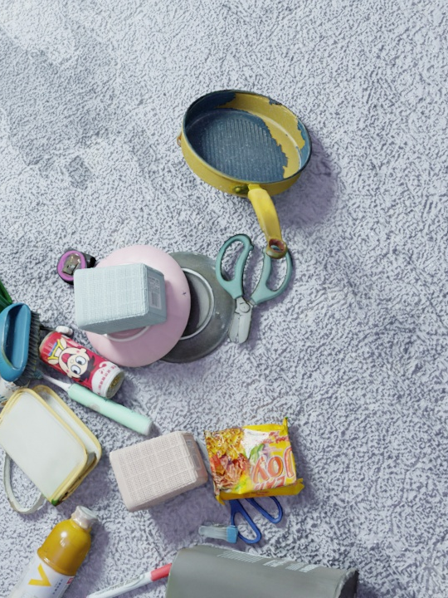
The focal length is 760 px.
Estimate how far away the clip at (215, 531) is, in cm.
109.5
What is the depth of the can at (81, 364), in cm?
119.2
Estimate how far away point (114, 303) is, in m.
1.064
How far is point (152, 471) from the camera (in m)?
1.058
